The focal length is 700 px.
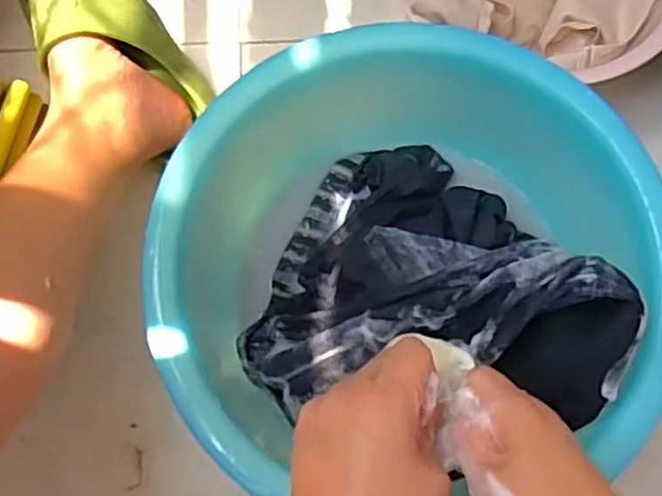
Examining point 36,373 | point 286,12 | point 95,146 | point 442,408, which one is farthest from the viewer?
point 286,12

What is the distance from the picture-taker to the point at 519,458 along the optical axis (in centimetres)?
32.8

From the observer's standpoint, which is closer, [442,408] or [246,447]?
[442,408]

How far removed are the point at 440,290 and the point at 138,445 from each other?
0.958ft

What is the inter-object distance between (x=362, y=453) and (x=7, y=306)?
9.48 inches

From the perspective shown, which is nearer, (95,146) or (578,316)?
(578,316)

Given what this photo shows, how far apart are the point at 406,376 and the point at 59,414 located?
13.95 inches

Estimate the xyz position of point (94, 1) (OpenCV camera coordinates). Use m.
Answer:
(-0.197, -0.206, 0.587)

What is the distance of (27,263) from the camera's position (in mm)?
453

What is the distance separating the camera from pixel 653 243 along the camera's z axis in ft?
1.667

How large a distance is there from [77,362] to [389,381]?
338 mm

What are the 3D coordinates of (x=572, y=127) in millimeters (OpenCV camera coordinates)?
(190, -95, 549)

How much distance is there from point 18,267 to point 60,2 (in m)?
0.261

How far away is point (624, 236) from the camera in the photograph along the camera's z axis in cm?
53.1

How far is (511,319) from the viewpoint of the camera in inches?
17.70

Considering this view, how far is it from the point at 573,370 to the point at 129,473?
14.17 inches

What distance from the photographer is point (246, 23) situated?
704 mm

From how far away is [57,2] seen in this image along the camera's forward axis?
1.929ft

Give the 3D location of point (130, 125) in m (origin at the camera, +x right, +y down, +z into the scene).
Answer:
(-0.165, -0.101, 0.579)

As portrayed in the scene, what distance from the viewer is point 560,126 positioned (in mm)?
560

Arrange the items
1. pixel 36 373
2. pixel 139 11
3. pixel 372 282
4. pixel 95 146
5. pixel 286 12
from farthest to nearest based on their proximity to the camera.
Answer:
pixel 286 12 → pixel 139 11 → pixel 95 146 → pixel 372 282 → pixel 36 373

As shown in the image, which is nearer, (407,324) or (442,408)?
(442,408)

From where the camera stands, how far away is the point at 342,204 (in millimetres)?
624
